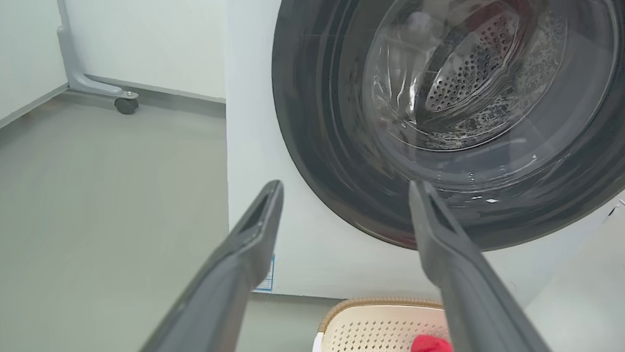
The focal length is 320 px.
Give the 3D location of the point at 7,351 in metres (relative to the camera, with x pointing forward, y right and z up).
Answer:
(0.473, -0.430, -0.248)

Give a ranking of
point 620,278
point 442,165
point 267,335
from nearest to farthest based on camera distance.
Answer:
point 442,165
point 267,335
point 620,278

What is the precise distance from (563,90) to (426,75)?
0.168m

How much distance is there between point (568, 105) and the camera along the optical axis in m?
0.348

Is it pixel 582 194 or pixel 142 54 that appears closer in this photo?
pixel 582 194

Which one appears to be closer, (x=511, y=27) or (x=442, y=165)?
(x=511, y=27)

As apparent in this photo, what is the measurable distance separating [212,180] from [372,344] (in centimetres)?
51.9

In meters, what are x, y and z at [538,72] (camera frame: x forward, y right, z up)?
(0.349, 0.270, 0.124)

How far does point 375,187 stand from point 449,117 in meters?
0.133

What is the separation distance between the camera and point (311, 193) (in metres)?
0.422

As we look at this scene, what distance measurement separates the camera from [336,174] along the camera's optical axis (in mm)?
381

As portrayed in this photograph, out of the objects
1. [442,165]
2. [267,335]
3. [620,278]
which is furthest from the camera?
[620,278]

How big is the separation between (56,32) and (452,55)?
97.5 centimetres

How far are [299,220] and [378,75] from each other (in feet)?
0.733

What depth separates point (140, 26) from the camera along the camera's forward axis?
86.5 cm

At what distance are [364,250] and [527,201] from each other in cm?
23.3

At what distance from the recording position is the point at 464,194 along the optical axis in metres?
0.404

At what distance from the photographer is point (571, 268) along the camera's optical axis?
73.4cm

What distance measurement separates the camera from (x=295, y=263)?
50.7 cm

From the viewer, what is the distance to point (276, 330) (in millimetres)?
543

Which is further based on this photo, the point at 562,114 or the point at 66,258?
the point at 66,258

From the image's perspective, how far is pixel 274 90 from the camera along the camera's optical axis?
32.3cm

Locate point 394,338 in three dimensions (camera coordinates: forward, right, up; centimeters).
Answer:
(48.8, 12.5, -24.8)
